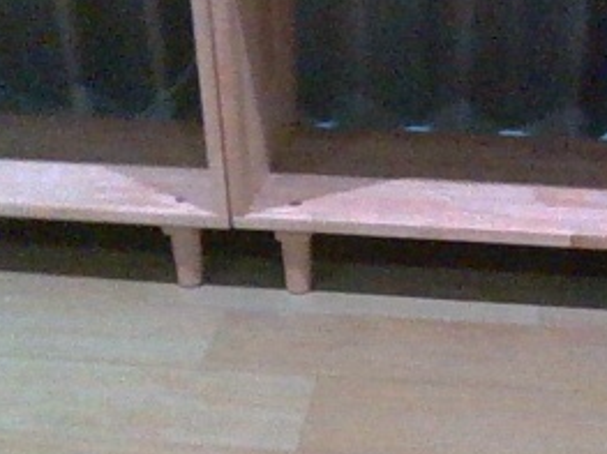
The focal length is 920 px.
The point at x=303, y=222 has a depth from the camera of 1.112 m.
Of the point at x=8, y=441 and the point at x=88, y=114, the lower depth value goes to the point at x=8, y=441.
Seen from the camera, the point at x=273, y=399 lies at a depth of 0.966 m.
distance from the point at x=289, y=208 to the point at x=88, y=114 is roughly 0.448 m
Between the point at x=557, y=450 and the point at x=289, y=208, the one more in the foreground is the point at x=557, y=450.
